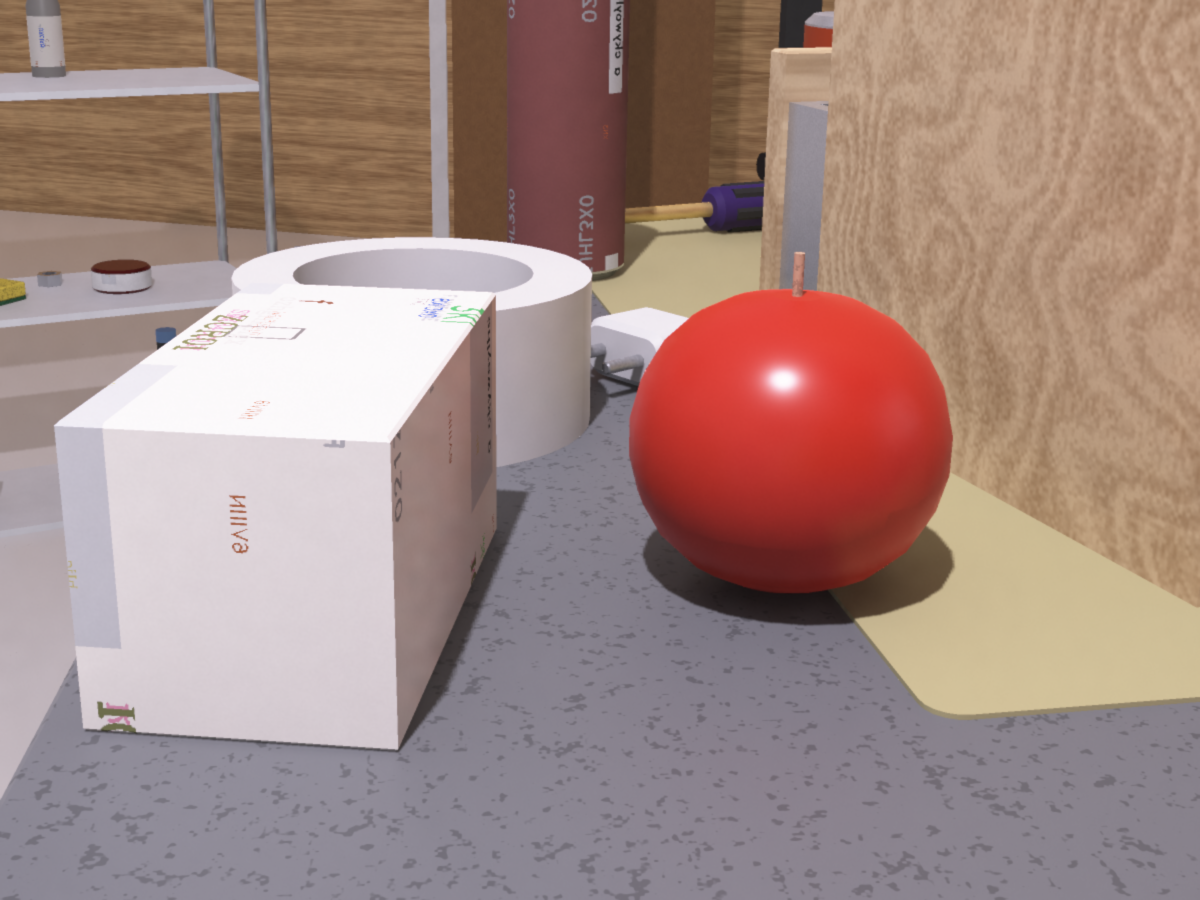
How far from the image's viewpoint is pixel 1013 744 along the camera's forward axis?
0.326m

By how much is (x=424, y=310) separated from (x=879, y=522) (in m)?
0.120

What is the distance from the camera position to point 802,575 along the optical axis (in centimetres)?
36.8

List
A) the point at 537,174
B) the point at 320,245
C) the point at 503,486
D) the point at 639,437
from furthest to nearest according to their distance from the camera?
the point at 537,174
the point at 320,245
the point at 503,486
the point at 639,437

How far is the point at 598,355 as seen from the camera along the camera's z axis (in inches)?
22.13

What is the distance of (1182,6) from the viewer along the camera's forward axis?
371mm

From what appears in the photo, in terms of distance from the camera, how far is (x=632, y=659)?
35.9 cm

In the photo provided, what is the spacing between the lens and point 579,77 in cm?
67.9

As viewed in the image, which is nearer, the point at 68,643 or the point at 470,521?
the point at 470,521

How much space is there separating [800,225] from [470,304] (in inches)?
8.68

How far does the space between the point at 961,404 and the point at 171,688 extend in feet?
0.824

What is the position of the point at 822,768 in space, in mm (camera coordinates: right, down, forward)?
(44, 62, 315)

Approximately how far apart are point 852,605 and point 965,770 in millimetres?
76

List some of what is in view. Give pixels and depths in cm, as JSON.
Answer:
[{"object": "screwdriver", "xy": [715, 208], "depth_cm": 81.4}]

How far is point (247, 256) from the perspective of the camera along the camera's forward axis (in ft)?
13.355

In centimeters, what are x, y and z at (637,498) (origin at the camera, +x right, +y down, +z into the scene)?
(1.1, 1.4, 45.7)

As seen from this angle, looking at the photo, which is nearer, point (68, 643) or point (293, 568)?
point (293, 568)

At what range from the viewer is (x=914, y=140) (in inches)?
18.81
